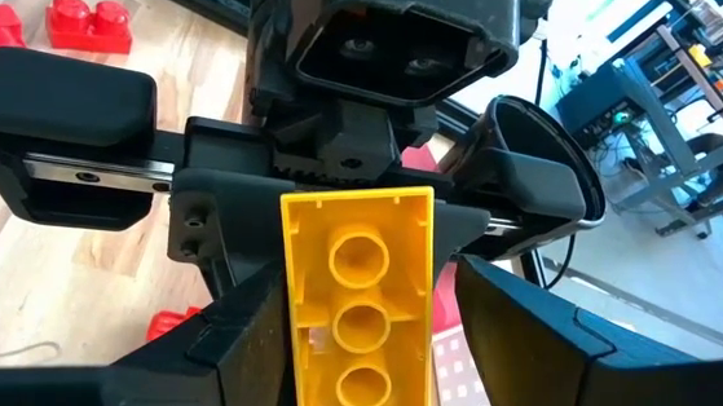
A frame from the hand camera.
| the yellow brick located at (358,316) depth | 9.7 cm |
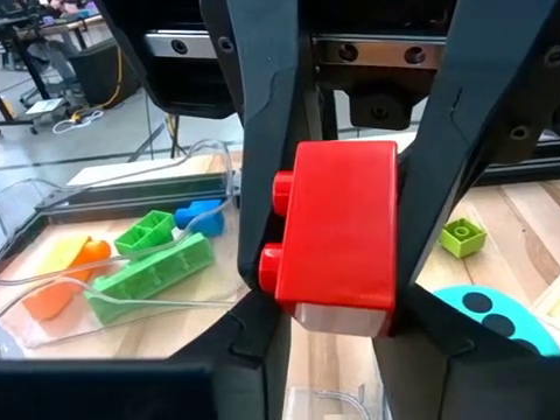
| the red brick located at (341,233) depth | 6.8 cm |
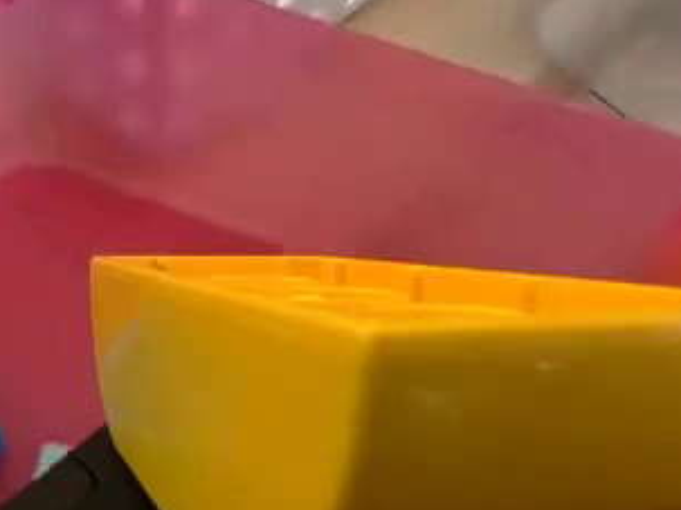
| the yellow wedge brick located at (459,423) depth | 3.8 cm |
